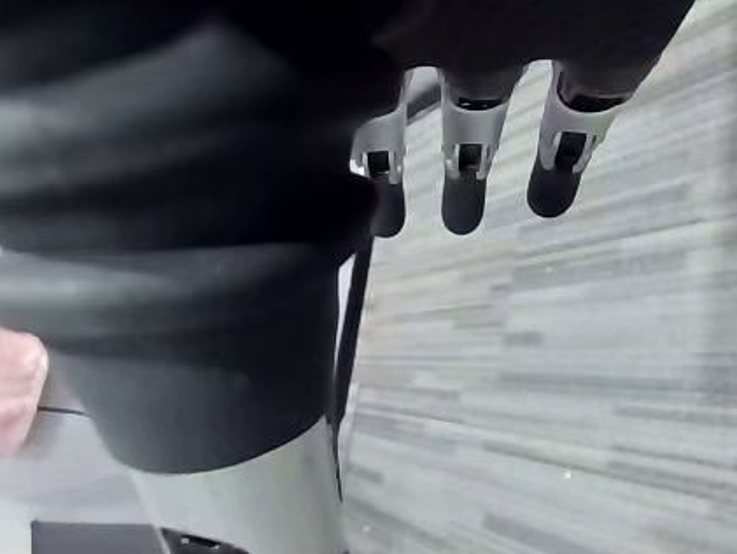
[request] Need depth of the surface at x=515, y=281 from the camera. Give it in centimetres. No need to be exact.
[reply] About 95cm from the camera.
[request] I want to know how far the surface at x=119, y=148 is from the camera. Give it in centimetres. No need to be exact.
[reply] The surface at x=119, y=148 sits about 5cm away.
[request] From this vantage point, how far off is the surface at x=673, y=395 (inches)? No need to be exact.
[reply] Maybe 25in.
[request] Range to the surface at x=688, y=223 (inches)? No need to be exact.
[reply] 27in, roughly.
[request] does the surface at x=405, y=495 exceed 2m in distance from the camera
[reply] No.
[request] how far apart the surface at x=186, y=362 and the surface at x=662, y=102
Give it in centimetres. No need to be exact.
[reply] Just about 89cm.
